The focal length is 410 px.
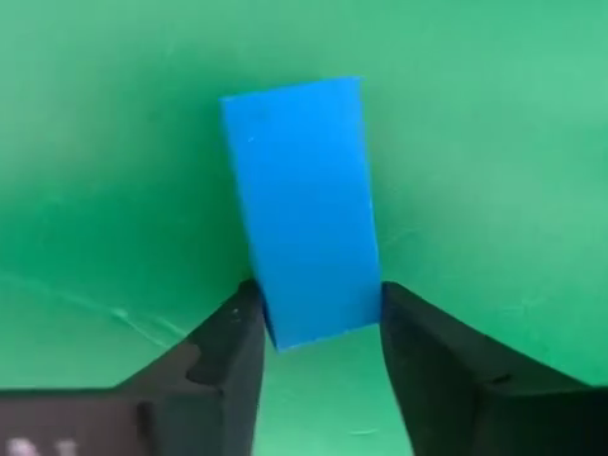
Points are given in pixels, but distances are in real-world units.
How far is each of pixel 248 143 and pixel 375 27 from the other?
0.038 meters

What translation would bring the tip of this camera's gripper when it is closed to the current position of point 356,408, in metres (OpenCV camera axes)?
(0.011, 0.031, 0.006)

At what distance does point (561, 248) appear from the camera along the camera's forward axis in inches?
4.60

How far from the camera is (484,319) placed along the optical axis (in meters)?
0.118

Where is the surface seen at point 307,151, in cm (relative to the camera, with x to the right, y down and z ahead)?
(0.0, -1.6, 8.5)

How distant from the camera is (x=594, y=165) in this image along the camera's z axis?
11.2 cm

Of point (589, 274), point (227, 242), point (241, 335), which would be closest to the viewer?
point (241, 335)

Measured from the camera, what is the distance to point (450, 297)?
11.3 centimetres

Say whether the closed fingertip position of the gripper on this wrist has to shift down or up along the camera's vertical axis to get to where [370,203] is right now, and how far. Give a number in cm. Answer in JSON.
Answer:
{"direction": "up", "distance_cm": 2.6}

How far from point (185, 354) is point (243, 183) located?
35 millimetres

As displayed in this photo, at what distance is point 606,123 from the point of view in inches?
4.30

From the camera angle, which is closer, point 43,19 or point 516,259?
point 43,19

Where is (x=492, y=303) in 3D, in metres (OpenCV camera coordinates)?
(0.052, 0.021, 0.117)

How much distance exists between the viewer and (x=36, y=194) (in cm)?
8.2

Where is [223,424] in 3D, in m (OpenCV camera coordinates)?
(-0.012, 0.030, 0.062)

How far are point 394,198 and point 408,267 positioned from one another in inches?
0.76

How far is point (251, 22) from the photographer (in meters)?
0.083

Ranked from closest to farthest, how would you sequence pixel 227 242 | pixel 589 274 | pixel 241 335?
1. pixel 241 335
2. pixel 227 242
3. pixel 589 274

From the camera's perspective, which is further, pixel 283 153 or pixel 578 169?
pixel 578 169

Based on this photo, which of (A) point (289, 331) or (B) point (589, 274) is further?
(B) point (589, 274)

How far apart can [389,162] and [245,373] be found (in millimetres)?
57

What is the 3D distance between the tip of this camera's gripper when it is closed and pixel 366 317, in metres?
0.015

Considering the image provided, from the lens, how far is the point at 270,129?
82 millimetres

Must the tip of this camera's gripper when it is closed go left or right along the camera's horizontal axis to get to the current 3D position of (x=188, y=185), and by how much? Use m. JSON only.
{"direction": "left", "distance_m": 0.030}

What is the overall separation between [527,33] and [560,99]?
0.019 meters

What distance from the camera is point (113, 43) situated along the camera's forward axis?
0.255 ft
